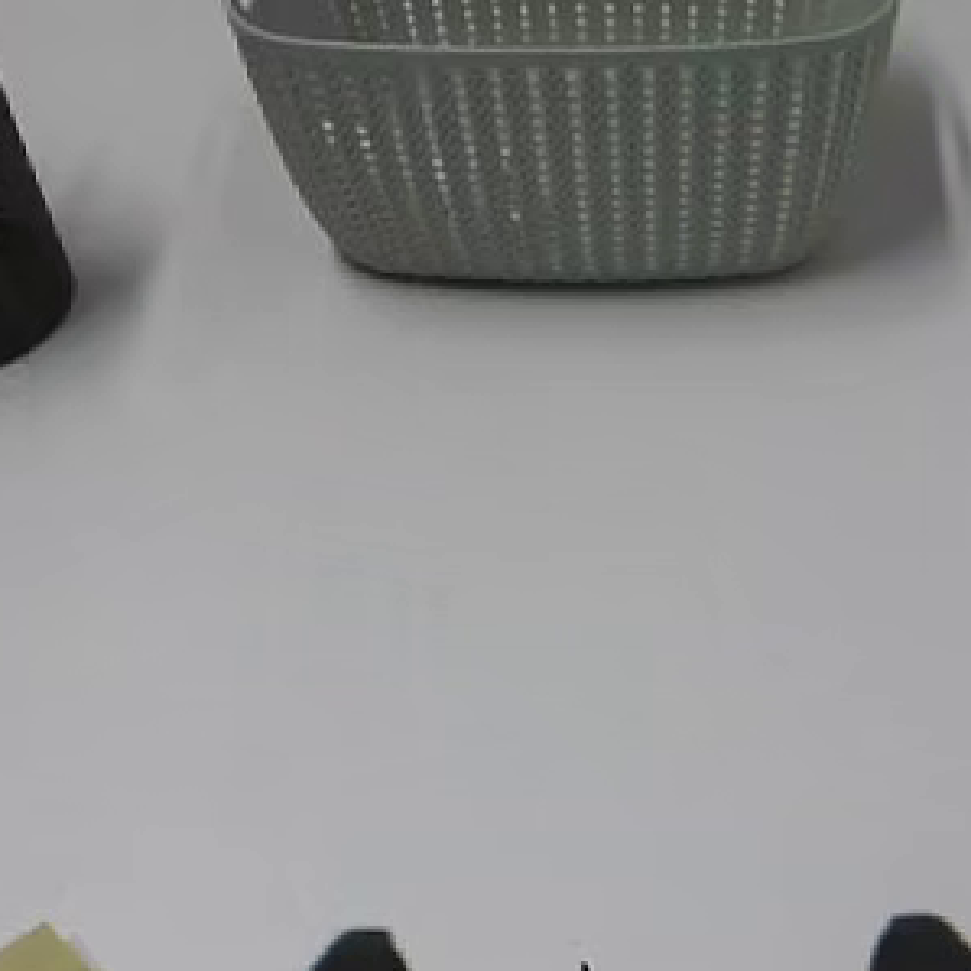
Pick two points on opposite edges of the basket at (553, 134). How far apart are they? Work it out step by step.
True size ≈ 16.9 cm
Edges: (277, 142), (855, 142)
Size in the image = 855 - 277 = 578 px
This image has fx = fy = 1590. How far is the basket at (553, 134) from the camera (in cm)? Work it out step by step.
Depth = focal length × true size / size in the image = 1590 × 16.9 / 578 = 46.5 cm
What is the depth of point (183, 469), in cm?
46.0
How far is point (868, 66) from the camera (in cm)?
44.7
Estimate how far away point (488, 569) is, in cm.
43.2
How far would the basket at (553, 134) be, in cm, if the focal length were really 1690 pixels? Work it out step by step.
Depth = focal length × true size / size in the image = 1690 × 16.9 / 578 = 49.4 cm
